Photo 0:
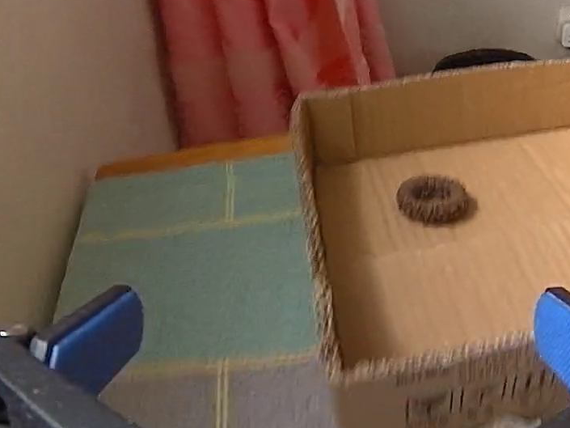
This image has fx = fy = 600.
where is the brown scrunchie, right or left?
right
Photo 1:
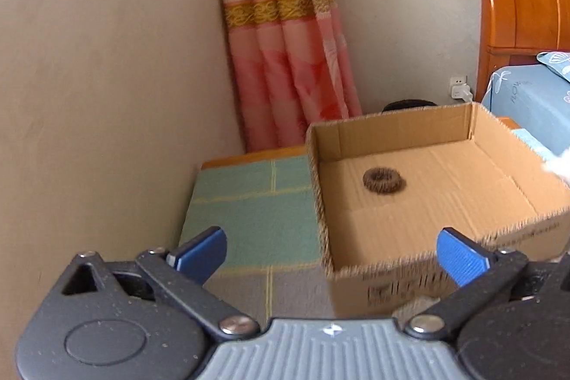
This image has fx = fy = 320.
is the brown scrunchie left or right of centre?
right
